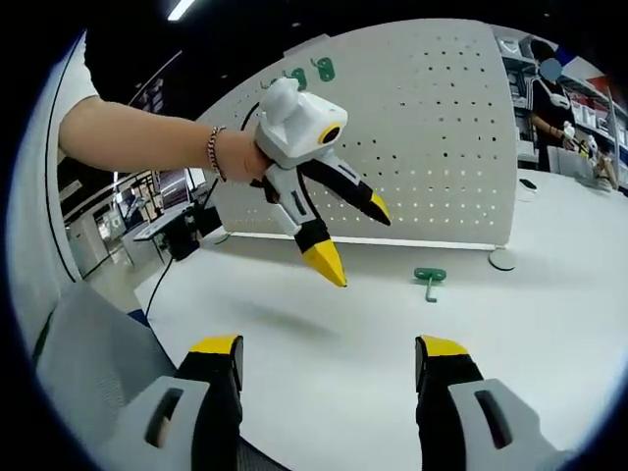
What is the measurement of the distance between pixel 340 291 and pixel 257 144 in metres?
0.215

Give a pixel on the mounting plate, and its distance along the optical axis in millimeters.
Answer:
(423,137), 244 millimeters

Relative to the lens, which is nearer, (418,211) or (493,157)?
(493,157)

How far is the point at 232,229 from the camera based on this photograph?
585 mm

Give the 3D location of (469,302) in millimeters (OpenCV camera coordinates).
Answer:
(175, 75, 201)

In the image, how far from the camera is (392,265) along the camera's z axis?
1.013 ft

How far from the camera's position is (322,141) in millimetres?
181

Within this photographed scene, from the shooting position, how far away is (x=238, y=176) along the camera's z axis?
21.3 centimetres

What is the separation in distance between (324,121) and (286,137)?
3.7 centimetres

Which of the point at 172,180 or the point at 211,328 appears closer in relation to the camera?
the point at 211,328

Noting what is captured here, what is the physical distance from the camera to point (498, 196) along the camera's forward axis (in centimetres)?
22.4

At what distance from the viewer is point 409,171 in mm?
280

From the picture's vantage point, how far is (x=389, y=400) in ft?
0.443

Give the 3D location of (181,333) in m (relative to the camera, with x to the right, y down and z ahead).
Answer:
(-0.238, 0.151, 0.255)

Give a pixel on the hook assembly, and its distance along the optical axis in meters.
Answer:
[429, 280], 0.247 meters

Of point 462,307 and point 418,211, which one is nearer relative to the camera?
point 462,307

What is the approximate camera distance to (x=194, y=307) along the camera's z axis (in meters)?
0.312

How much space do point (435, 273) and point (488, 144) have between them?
0.199 meters

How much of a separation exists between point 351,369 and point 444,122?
0.323 meters
